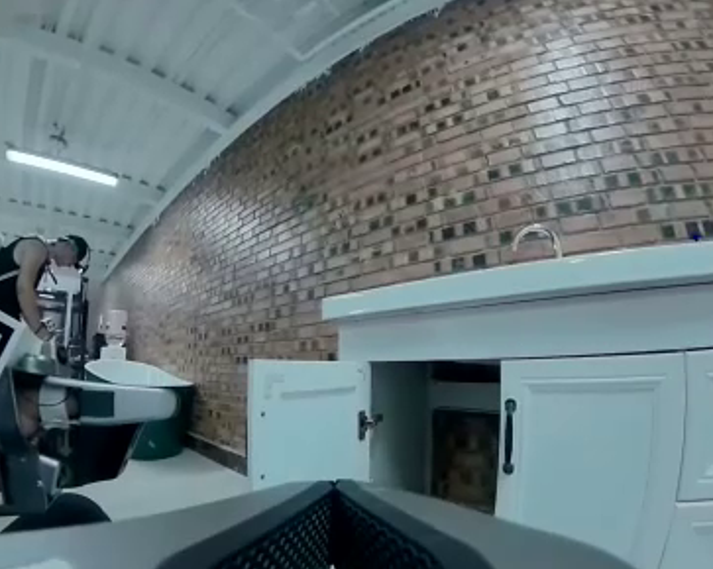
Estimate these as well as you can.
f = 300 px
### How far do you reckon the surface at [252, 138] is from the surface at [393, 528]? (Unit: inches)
My estimate is 95 in.

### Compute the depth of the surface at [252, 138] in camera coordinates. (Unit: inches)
Somewhere near 81 in.

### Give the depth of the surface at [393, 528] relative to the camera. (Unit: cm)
Its depth is about 7 cm.

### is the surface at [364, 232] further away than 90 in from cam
No.

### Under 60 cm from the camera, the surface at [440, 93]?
No.

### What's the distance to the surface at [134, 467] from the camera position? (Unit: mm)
About 1348 mm from the camera.

